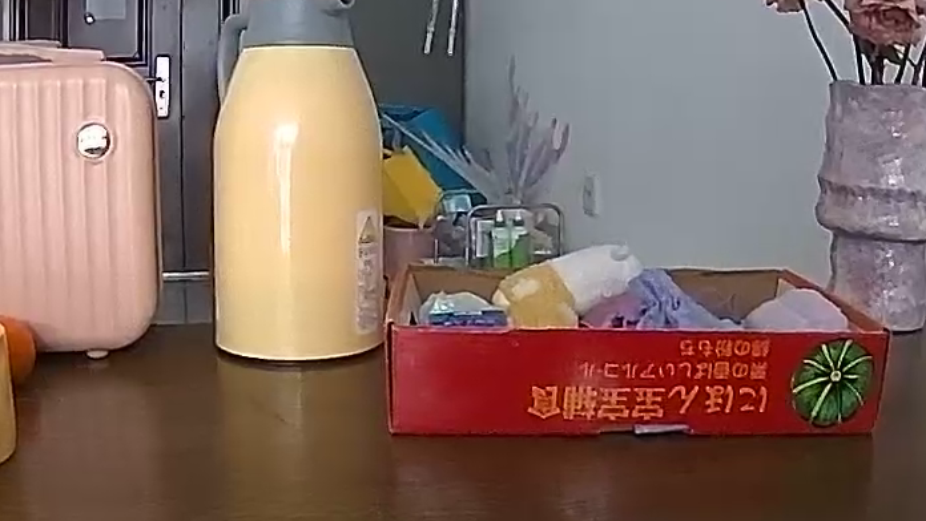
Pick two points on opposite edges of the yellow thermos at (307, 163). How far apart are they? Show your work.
Actual size ≈ 13.4 cm
Edges: (213, 165), (381, 163)
Size in the image = √((381 − 213)² + (165 − 163)²) = 168 px
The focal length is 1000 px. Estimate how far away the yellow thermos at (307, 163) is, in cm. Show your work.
Distance = focal length × actual size / size in the image = 1000 × 13.4 / 168 = 79.8 cm
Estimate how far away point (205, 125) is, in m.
4.893
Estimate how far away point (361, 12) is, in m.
3.300
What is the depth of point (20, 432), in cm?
60.2
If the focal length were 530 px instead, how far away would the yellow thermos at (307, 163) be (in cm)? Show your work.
Distance = focal length × actual size / size in the image = 530 × 13.4 / 168 = 42.3 cm
